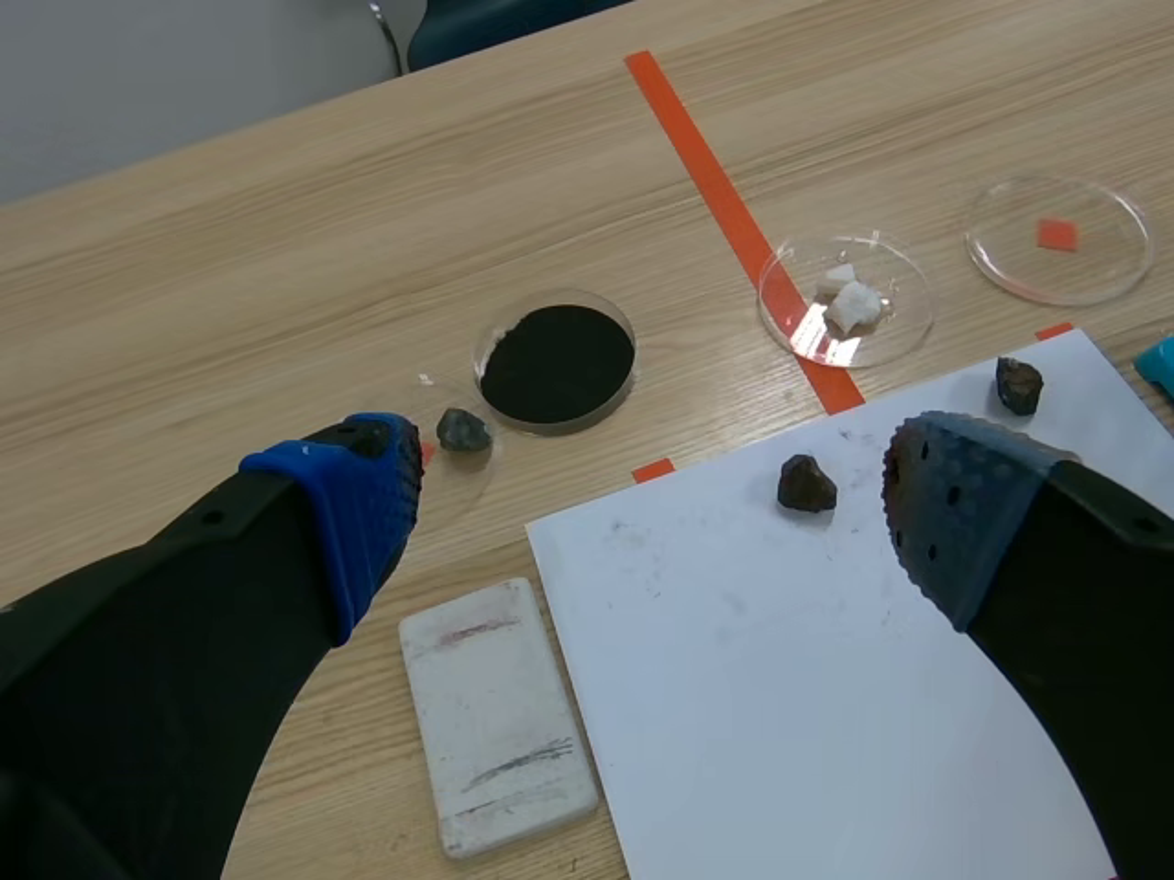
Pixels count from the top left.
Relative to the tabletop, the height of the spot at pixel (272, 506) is twenty-four centimetres.
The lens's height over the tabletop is thirty-two centimetres.
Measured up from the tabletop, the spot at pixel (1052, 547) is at twenty-three centimetres.
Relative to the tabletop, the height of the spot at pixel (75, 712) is twenty-six centimetres.
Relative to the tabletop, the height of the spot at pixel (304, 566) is twenty-three centimetres.
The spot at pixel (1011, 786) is zero centimetres above the tabletop.
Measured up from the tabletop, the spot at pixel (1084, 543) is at twenty-four centimetres.
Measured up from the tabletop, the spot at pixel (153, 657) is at twenty-five centimetres.
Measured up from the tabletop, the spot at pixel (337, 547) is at twenty-three centimetres.
